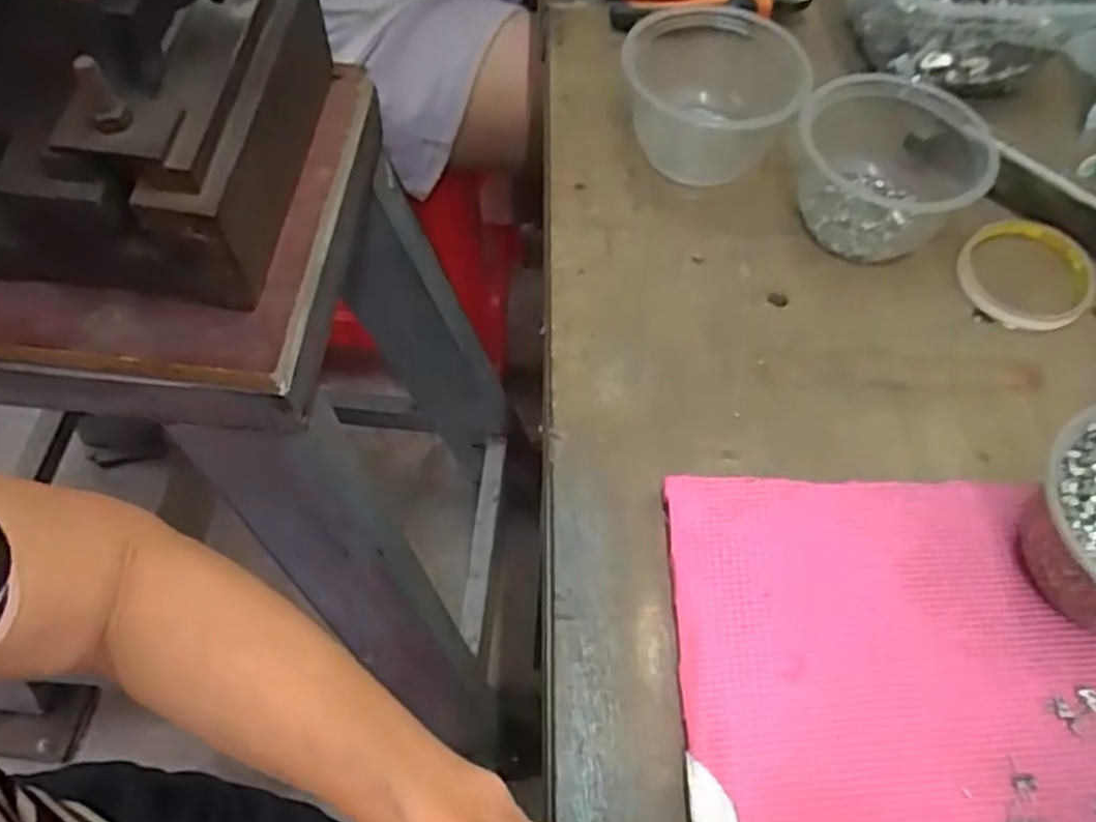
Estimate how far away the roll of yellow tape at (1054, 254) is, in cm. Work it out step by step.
Opposite edges: (957, 276), (1095, 276)
Real span ≈ 8.8 cm
Apparent span = 1095 − 957 = 138 px
Focal length ≈ 800 px
Depth = focal length × real span / apparent span = 800 × 8.8 / 138 = 51.0 cm
